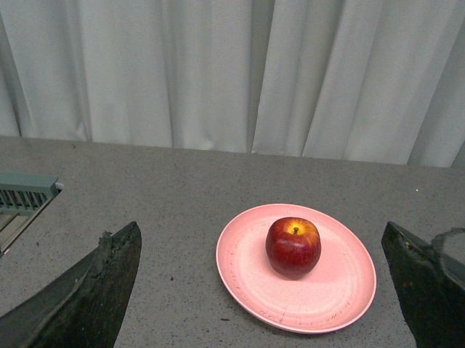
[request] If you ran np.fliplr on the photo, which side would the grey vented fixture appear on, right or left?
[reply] Right.
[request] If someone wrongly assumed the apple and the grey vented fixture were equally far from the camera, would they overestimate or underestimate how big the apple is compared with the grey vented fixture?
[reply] Overestimate.
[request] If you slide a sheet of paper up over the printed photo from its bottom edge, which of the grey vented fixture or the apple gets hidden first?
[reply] The apple.
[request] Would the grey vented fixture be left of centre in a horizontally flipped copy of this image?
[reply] No.
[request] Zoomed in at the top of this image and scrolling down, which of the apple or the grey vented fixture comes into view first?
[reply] The grey vented fixture.
